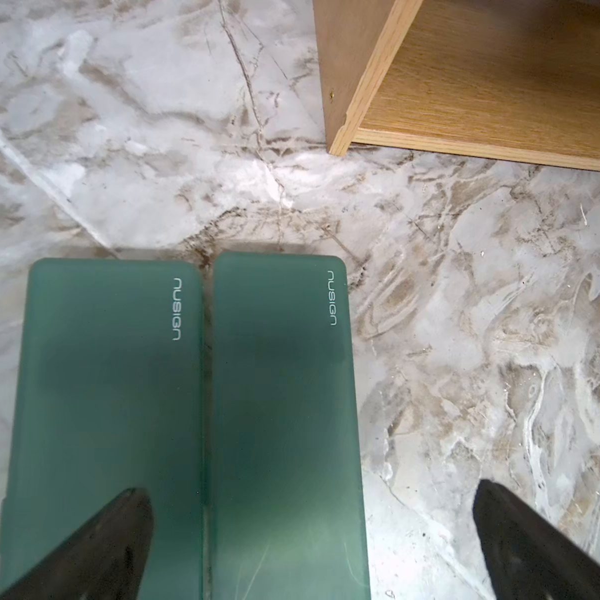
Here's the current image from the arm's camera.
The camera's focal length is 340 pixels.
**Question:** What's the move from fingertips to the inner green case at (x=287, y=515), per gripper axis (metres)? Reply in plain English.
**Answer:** 0.011 m to the left, 0.051 m down and 0.030 m forward to reach the inner green case at (x=287, y=515).

